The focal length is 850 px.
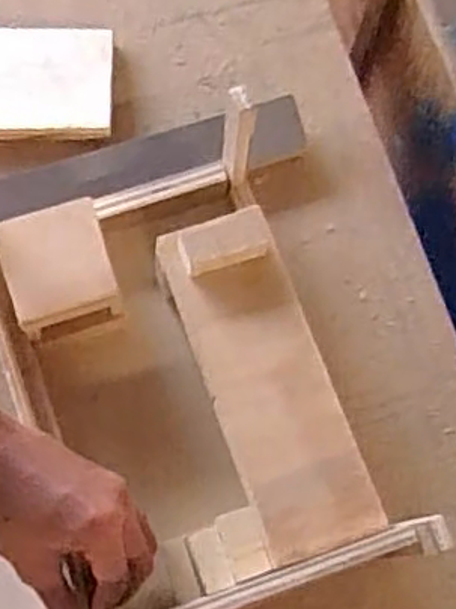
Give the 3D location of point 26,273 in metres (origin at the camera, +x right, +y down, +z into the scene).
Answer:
(-0.125, -0.019, 0.520)

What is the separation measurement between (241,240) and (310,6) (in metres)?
0.26

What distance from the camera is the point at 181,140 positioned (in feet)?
2.00

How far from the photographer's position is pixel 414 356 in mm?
594

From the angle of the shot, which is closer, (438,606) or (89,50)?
(438,606)

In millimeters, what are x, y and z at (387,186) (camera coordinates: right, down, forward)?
(115, -85, 630)

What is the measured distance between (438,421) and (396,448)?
3.7 cm

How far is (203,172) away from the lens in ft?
1.92

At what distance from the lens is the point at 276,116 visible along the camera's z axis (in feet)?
2.06

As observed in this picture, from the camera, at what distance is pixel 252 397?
500mm

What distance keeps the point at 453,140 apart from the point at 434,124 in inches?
1.00

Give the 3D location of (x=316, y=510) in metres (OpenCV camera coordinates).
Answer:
(0.050, 0.117, 0.478)

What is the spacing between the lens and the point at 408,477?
559mm

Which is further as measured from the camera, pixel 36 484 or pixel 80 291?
pixel 80 291

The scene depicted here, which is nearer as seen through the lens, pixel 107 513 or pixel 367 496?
pixel 107 513

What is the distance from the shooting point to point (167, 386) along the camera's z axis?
1.844 ft

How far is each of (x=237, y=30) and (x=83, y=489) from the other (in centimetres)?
39.9

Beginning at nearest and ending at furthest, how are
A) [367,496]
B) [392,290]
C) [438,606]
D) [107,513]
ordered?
[107,513]
[367,496]
[438,606]
[392,290]

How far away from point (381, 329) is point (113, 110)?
262 mm

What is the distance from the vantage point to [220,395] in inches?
19.71

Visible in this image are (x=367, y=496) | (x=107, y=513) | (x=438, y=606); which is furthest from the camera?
(x=438, y=606)

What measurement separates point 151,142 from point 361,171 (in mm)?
157

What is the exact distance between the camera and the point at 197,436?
551mm
